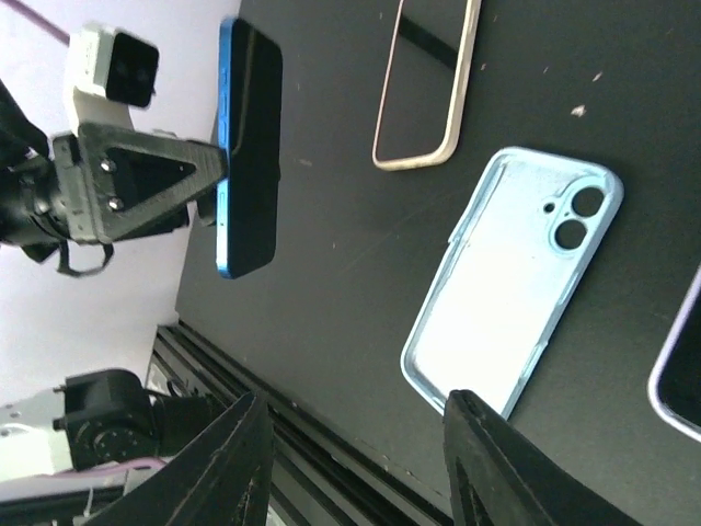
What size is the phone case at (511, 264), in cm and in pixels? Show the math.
Actual size ≈ 15.4 cm
Edges: (437, 408), (567, 159)
Size in pixels = √((567 - 437)² + (408 - 159)²) = 281 px
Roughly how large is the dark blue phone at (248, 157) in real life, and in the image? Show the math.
Actual size ≈ 13.7 cm
Edges: (246, 273), (251, 27)
Size in pixels = √((251 - 246)² + (273 - 27)²) = 246 px
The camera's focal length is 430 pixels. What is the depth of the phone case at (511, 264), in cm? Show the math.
Distance = focal length × actual size / size in pixels = 430 × 15.4 / 281 = 23.6 cm
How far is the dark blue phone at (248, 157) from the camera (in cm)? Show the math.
Distance = focal length × actual size / size in pixels = 430 × 13.7 / 246 = 23.9 cm
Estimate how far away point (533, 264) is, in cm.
22.4
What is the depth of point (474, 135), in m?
0.273
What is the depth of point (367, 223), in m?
0.343
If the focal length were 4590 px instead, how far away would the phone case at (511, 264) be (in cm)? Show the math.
Distance = focal length × actual size / size in pixels = 4590 × 15.4 / 281 = 251.6 cm
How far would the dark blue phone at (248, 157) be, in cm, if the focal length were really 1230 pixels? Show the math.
Distance = focal length × actual size / size in pixels = 1230 × 13.7 / 246 = 68.5 cm
